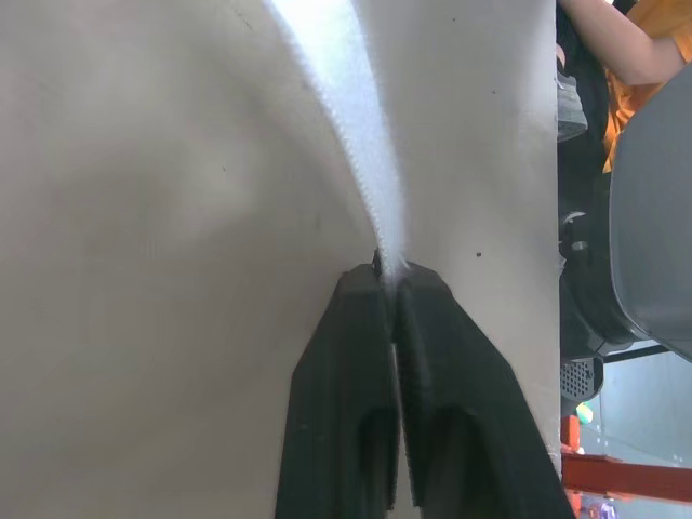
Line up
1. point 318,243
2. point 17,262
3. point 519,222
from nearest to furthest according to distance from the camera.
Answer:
point 17,262 → point 318,243 → point 519,222

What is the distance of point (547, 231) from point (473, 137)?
46 mm

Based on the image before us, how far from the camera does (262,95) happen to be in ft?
0.35

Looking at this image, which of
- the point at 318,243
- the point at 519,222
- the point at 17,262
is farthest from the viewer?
the point at 519,222

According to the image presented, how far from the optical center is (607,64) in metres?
0.85

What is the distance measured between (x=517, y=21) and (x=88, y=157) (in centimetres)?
19.4

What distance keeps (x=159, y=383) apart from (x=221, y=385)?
1.1 centimetres

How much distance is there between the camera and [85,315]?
7.5 centimetres

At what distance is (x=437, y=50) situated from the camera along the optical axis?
154 mm

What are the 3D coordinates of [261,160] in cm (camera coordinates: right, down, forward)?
(-2.1, -2.3, 10.1)

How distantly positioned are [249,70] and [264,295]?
58mm

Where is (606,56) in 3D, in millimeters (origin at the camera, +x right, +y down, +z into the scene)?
(505, -401, 838)

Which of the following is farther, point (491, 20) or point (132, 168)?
point (491, 20)

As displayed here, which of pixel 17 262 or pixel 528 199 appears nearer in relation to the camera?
pixel 17 262

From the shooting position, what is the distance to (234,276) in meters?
0.09

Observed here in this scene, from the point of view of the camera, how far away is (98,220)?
81mm

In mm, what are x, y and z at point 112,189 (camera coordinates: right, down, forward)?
(-47, -14, 84)

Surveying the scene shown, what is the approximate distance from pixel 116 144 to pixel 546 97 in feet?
0.59

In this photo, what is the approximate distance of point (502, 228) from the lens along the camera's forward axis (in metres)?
0.14

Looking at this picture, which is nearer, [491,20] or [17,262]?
[17,262]

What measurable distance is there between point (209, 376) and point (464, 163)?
0.343 ft

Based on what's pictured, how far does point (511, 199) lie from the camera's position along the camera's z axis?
153 millimetres

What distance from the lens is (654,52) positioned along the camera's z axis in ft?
2.68
